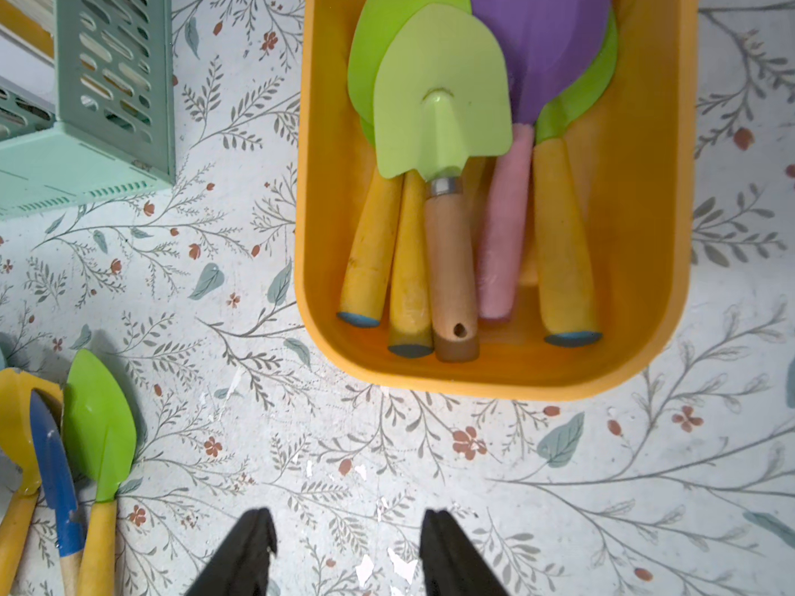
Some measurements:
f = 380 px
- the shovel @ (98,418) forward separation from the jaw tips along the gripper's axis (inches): 7
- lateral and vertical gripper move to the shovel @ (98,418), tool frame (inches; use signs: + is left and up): +8, -5
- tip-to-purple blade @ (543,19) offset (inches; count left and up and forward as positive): -4, +5, +7
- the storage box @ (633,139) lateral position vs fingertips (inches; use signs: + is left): -5
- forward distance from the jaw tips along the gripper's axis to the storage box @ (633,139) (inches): 5
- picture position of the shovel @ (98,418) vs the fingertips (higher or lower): higher
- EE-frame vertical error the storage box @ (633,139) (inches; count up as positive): +3
